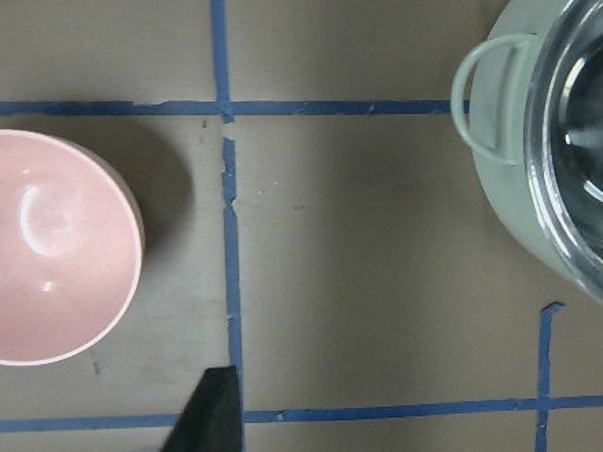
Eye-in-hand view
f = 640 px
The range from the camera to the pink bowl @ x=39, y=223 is 18 in.
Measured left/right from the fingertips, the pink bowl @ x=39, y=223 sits 10 in to the left.
